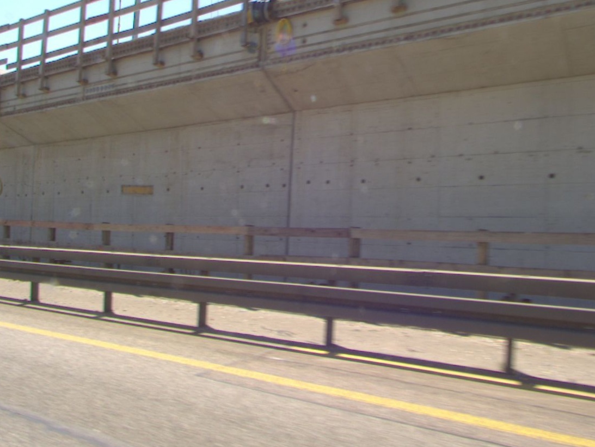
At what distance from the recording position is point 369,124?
9.97 meters

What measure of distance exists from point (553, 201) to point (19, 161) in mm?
15376

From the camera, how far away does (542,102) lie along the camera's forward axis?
8256mm

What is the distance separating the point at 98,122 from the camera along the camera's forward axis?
1386 cm

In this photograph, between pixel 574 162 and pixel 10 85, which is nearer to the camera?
pixel 574 162

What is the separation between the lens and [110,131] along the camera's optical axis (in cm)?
1411

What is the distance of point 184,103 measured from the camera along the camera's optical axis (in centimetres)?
1183

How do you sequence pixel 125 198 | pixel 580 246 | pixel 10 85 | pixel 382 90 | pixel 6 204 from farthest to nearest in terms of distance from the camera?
pixel 6 204
pixel 10 85
pixel 125 198
pixel 382 90
pixel 580 246

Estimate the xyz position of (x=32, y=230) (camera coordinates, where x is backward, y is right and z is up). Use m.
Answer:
(-16.45, -7.98, -0.20)

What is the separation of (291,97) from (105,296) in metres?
4.98

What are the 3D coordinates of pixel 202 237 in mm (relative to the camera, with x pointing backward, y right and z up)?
(-12414, -2175, -299)

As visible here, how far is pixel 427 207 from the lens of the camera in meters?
9.35

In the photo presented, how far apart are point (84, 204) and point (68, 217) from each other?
838 mm

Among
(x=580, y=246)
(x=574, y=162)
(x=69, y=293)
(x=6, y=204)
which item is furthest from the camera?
(x=6, y=204)

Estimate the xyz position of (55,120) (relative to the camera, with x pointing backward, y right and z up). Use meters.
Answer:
(-14.46, -6.44, 2.64)

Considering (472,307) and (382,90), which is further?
(382,90)

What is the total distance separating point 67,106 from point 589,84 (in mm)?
11688

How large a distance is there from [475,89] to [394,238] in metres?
2.95

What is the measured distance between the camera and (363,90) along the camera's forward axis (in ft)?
31.8

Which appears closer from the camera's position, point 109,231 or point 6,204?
point 109,231

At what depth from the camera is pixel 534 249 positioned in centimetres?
833

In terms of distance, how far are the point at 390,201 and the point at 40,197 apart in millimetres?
11371

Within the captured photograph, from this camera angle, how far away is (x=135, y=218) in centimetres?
1375
